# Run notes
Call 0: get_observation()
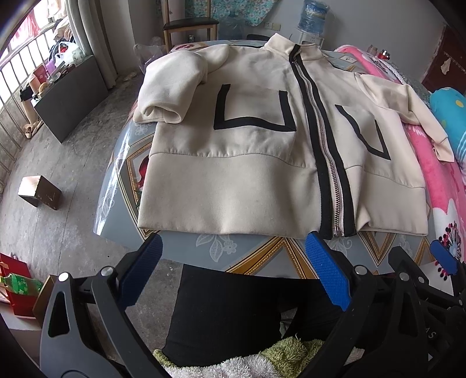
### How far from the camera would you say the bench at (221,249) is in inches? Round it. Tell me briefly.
Looks like 7 inches.

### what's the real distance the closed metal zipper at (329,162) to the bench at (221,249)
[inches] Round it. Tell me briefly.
7 inches or so.

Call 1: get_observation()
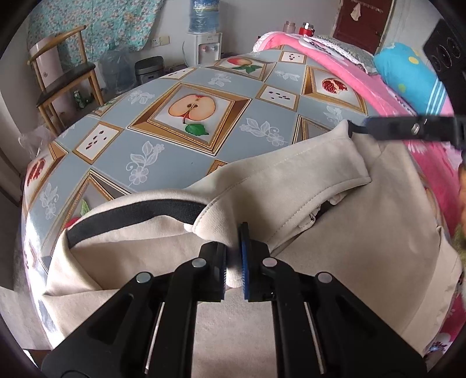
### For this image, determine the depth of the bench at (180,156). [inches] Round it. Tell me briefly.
About 7 inches from the camera.

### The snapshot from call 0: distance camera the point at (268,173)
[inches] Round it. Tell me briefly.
Approximately 8 inches.

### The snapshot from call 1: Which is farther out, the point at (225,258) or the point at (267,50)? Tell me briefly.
That would be the point at (267,50).

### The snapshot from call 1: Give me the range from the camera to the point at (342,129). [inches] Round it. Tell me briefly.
7 inches.

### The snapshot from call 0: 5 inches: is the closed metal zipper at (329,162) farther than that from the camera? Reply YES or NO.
YES.

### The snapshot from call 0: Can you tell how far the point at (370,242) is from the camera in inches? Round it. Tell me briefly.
It's roughly 7 inches from the lens.

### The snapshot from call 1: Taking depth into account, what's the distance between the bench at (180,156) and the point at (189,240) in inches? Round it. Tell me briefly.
It comes to 4 inches.

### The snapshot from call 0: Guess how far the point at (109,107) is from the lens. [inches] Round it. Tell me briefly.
Somewhere near 39 inches.

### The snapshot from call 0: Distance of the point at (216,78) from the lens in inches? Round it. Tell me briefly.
The depth is 12 inches.

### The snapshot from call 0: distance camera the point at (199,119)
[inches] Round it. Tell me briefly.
It's about 9 inches away.

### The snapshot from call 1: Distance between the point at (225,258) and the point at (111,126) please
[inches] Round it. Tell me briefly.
Approximately 10 inches.

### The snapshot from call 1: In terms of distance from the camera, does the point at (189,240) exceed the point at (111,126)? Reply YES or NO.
NO.

